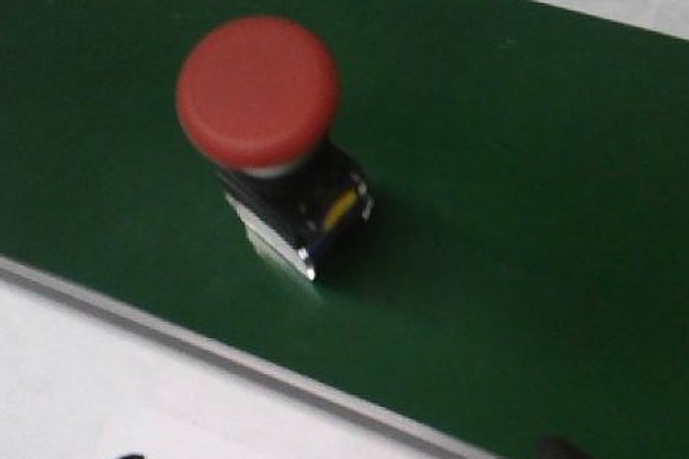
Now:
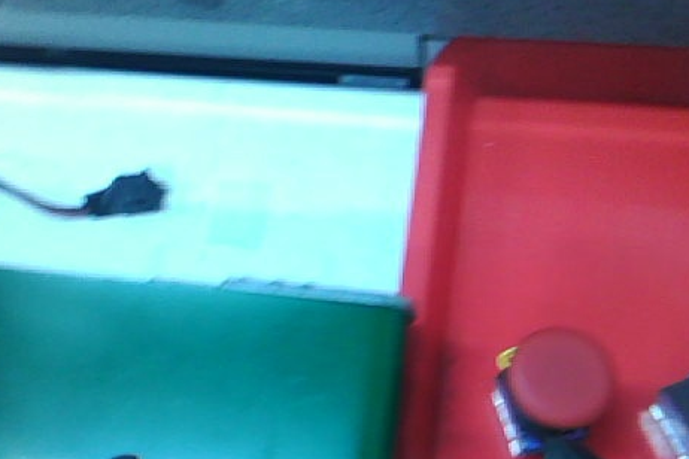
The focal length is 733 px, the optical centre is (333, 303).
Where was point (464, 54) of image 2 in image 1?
out of view
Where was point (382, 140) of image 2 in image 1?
out of view
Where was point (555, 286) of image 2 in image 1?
out of view
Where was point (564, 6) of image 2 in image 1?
out of view
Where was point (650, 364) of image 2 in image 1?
out of view
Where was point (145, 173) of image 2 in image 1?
out of view
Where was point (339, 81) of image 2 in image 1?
out of view
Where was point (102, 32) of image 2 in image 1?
out of view
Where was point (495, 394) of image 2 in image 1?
out of view
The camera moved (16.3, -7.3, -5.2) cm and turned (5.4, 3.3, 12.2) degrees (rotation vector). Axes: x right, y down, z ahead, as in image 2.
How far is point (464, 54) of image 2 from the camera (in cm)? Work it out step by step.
Same point in image 1: out of view, so can't triangulate
Depth: about 37.6 cm
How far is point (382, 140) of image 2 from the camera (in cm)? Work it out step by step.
Same point in image 1: out of view, so can't triangulate
Depth: about 40.4 cm
